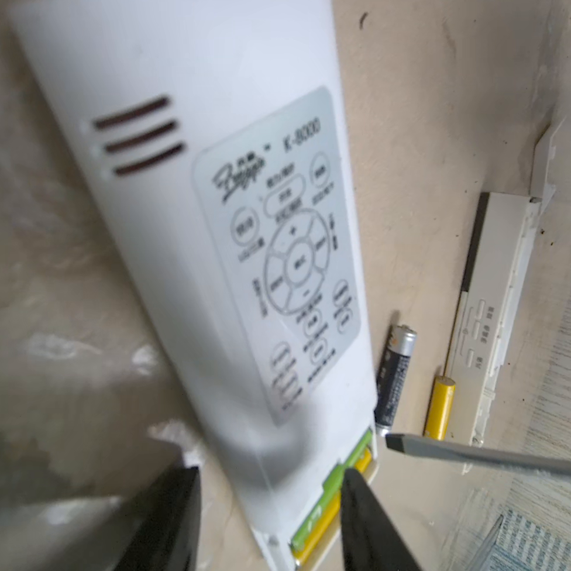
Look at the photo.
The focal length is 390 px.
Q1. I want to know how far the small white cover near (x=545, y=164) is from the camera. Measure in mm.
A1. 268 mm

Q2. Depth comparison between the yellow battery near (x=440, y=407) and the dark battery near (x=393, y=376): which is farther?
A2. the yellow battery

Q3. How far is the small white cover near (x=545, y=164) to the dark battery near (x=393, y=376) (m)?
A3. 0.207 m

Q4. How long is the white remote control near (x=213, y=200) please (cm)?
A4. 6.0 cm

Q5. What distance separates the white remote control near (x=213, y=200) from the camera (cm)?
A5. 6.1 cm

